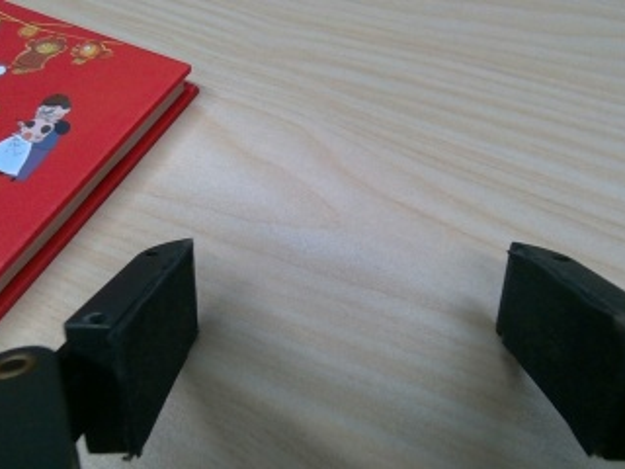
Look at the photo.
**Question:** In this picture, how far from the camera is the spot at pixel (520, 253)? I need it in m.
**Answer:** It's 0.083 m away.

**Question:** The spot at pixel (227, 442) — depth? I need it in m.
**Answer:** Maybe 0.090 m.

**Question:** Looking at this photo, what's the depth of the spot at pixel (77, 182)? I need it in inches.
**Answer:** 4.3 in or so.

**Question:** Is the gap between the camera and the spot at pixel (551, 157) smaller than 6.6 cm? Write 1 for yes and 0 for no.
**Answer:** 0

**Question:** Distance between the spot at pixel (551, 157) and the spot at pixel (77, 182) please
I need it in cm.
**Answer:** I'd say 13.8 cm.

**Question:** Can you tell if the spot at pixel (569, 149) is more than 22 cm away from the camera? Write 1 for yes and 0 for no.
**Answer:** 0

